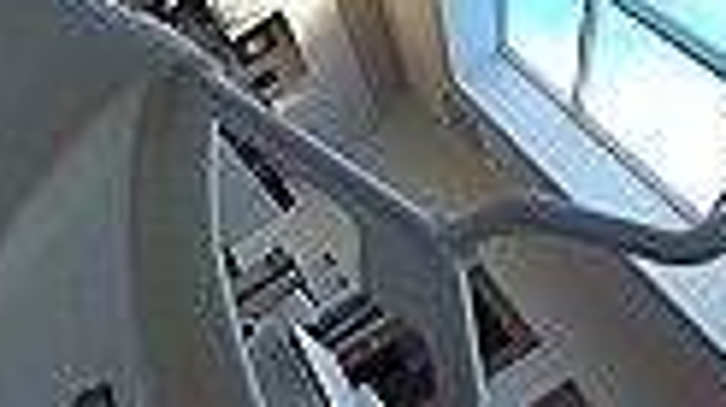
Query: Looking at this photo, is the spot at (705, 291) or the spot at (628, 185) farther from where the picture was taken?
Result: the spot at (628, 185)
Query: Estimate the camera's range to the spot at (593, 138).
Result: ~3.85 m
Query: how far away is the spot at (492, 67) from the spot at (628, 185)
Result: ~1.48 m
